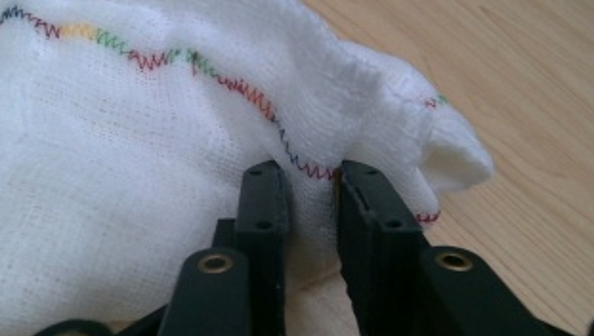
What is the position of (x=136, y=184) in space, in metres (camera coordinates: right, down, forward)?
(-0.035, 0.003, 0.088)

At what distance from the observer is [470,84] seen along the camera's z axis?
19.1 cm

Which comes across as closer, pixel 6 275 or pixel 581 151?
pixel 6 275

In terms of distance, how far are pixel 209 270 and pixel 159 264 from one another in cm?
2.5

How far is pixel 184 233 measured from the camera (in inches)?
3.50

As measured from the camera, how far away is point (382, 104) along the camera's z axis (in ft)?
0.307

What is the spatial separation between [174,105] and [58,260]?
0.139 ft

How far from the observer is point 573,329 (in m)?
0.140

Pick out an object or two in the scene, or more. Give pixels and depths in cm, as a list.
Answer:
- cloth [83,157]: 8.6 cm

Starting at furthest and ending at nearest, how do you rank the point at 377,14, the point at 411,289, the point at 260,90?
the point at 377,14, the point at 260,90, the point at 411,289

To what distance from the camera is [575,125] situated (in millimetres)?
194

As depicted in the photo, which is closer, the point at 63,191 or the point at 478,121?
the point at 63,191

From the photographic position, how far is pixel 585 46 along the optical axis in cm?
22.9

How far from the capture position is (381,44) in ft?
0.624

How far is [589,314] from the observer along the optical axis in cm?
14.5

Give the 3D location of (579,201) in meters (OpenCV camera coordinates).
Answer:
(0.113, 0.013, 0.171)

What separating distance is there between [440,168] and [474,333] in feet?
0.230

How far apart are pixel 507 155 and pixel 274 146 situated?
0.387 feet
